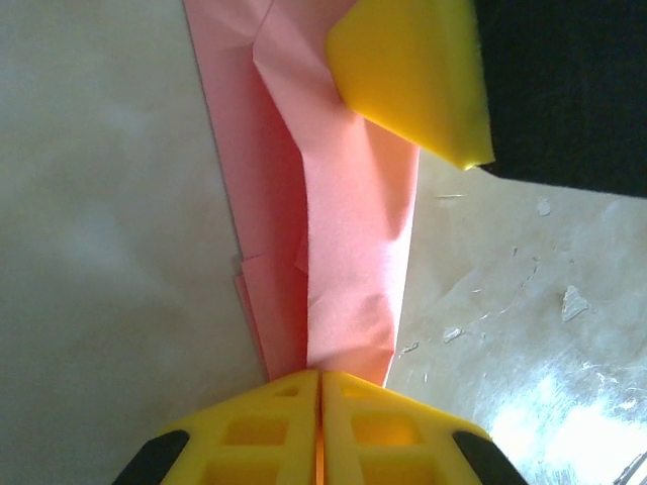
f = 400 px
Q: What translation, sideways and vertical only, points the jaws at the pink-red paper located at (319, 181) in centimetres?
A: left 0.0, then up 4.6
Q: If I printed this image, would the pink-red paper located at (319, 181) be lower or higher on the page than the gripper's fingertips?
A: higher
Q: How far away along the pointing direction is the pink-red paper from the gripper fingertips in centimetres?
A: 1.5
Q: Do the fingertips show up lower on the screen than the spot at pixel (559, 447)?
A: no
